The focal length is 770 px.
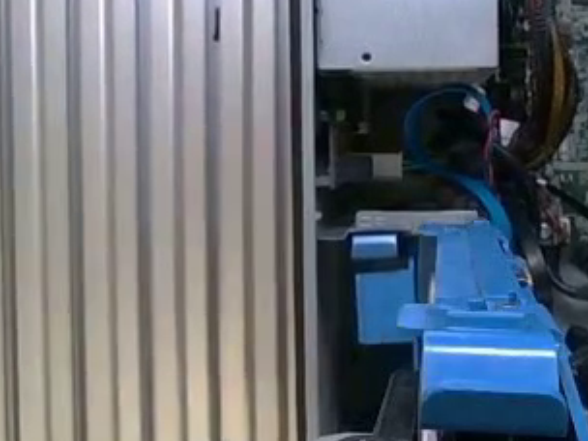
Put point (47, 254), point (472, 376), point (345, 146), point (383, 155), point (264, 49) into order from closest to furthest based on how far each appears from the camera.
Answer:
1. point (472, 376)
2. point (345, 146)
3. point (383, 155)
4. point (264, 49)
5. point (47, 254)

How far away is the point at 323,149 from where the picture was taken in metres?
0.291

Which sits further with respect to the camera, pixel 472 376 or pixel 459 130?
pixel 459 130

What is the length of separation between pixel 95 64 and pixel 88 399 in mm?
192

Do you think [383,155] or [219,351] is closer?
[383,155]

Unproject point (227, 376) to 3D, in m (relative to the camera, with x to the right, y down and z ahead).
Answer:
(-0.036, 0.088, 0.454)

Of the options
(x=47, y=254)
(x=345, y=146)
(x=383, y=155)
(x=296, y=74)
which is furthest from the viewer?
(x=47, y=254)

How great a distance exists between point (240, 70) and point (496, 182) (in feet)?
0.577

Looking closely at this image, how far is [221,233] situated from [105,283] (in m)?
0.073

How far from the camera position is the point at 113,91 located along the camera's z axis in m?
0.449

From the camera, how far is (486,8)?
0.826 ft

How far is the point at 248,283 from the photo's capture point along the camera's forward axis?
44.7cm

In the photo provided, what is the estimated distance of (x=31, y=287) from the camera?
46.7 cm

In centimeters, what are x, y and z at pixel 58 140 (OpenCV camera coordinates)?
(-13.1, -4.6, 45.6)

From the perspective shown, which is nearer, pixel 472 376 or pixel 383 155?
pixel 472 376

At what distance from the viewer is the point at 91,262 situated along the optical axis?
1.509 ft

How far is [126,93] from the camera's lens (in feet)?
1.468

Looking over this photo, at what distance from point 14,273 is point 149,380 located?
0.326 ft

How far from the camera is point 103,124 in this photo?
45.1cm

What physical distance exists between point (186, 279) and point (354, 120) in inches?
7.23

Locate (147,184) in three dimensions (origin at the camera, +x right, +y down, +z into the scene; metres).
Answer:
(-0.081, -0.021, 0.451)

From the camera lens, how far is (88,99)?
0.451m
